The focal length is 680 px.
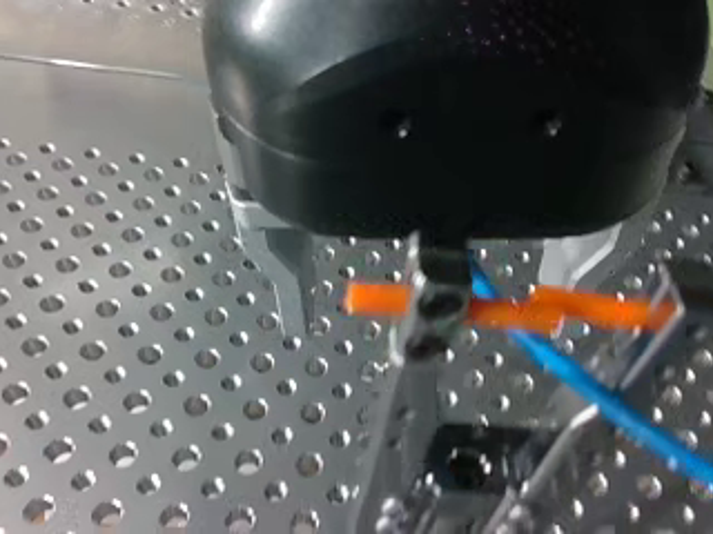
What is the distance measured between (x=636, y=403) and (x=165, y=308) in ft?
0.714

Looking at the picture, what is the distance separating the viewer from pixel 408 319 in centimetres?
6.7

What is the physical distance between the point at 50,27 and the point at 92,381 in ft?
0.790

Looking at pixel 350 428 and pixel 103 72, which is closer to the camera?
pixel 350 428

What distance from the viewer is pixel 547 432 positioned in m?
0.089

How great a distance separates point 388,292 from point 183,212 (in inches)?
9.89

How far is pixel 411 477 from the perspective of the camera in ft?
0.303

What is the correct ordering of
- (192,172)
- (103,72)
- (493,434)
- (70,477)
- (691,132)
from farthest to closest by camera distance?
(691,132), (103,72), (192,172), (70,477), (493,434)

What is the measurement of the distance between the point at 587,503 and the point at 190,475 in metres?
0.133

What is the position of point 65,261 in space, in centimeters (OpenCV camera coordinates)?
(-11.6, -0.2, 27.6)

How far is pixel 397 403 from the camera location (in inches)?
3.00

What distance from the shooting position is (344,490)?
223 millimetres

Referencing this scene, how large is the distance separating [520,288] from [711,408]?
8.8cm

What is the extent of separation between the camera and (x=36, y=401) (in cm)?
23.2

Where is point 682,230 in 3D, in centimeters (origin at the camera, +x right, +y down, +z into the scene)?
(16.2, -1.8, 33.1)

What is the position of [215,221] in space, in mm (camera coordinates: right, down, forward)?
(-62, -20, 300)

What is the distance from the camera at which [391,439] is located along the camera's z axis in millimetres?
84

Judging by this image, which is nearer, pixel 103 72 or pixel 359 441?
pixel 359 441

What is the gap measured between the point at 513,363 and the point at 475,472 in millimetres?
169

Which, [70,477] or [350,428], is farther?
[350,428]

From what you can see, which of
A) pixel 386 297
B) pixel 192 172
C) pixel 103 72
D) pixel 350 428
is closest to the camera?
pixel 386 297

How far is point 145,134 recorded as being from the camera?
33.4 cm

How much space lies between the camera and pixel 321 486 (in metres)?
0.222
